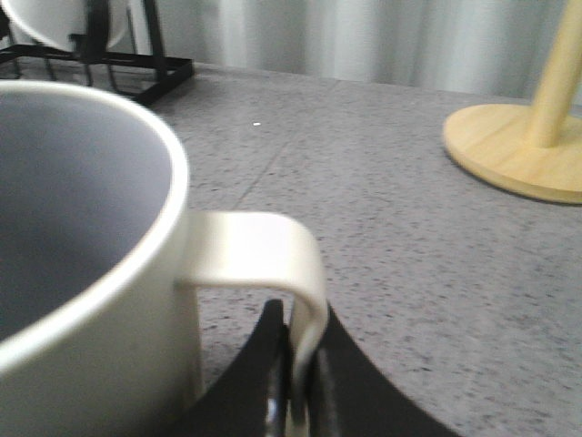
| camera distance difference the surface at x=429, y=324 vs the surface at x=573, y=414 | 3.3 cm |
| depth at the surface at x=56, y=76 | 44.5 cm |
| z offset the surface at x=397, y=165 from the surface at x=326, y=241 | 7.2 cm |
